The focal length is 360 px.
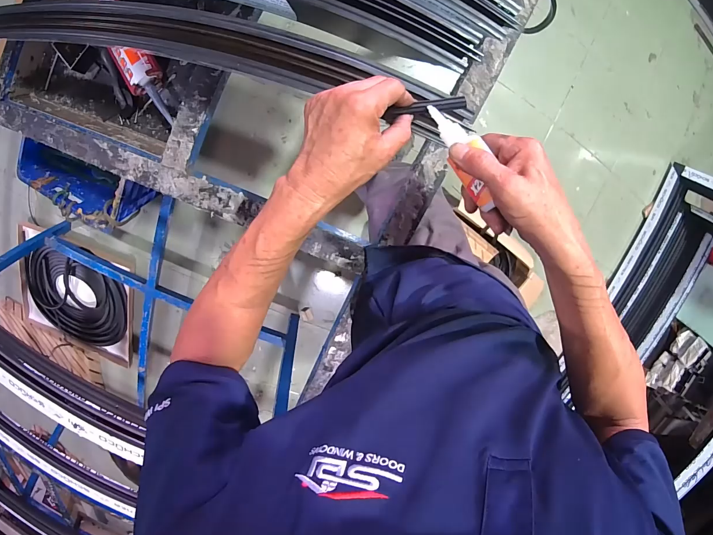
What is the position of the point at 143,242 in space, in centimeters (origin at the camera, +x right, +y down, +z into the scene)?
(-87.5, -10.3, 127.3)

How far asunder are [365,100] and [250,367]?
1530 millimetres

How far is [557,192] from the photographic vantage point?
25.5cm

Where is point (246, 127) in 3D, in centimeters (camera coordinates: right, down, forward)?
(-40.4, -49.9, 117.6)

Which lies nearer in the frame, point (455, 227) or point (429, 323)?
point (429, 323)

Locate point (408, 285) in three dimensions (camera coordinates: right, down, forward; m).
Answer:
(0.067, 0.022, 0.456)

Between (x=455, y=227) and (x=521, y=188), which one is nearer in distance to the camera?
(x=521, y=188)

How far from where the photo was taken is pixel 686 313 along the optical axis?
1522mm

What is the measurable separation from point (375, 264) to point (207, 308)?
264mm

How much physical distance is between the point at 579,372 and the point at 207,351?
0.365m

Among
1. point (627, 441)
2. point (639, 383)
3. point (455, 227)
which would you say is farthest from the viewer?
point (455, 227)

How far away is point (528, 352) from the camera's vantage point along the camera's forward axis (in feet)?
1.060

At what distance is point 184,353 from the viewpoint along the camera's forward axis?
12.00 inches

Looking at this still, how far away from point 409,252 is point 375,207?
244mm

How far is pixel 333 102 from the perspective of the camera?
270 mm

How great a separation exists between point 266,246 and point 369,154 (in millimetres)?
115

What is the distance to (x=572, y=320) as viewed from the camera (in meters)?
0.290

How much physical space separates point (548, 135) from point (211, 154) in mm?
1338

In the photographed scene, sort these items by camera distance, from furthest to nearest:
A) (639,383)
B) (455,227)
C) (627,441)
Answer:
(455,227), (639,383), (627,441)

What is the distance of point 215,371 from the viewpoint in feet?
1.027

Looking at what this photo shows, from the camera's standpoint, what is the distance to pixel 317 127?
283 millimetres

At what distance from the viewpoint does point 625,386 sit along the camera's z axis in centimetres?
26.6

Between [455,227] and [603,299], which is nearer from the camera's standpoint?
[603,299]
